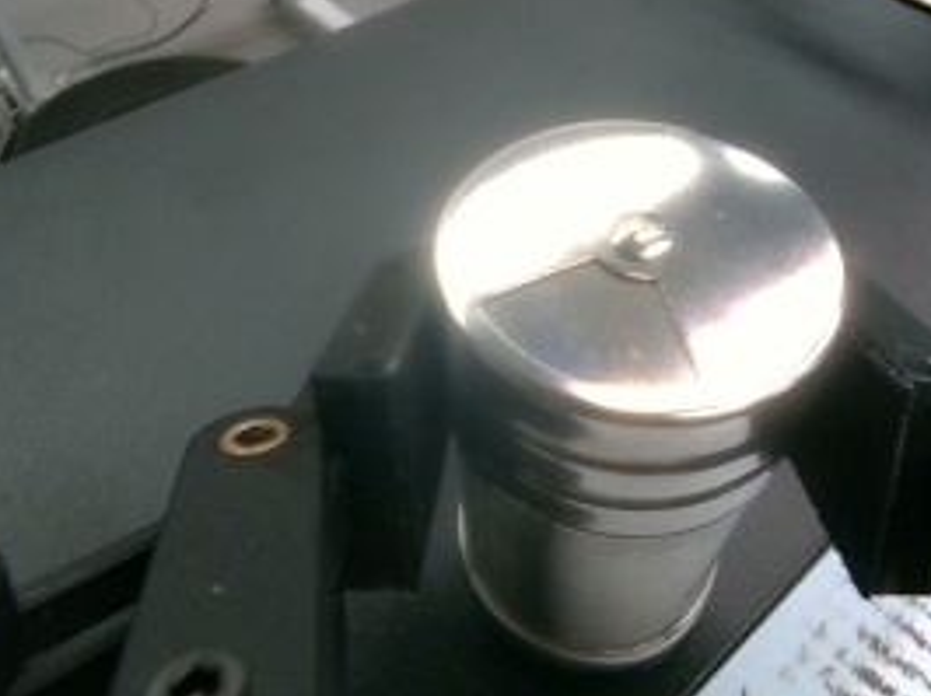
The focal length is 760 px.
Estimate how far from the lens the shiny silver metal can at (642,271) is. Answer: 2.4 inches
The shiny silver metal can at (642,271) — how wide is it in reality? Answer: 1.2 inches
